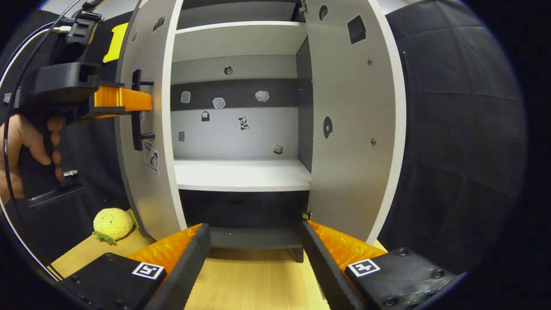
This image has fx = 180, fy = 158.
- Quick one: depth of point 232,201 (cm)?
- Roughly 65.0 centimeters.
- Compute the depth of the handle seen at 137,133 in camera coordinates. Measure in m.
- Roughly 0.210 meters.
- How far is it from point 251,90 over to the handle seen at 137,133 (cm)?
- Roughly 45.9 centimeters.
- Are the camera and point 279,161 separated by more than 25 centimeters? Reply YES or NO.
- YES.
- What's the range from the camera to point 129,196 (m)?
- Roughly 0.336 meters.
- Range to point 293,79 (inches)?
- Roughly 23.1 inches.
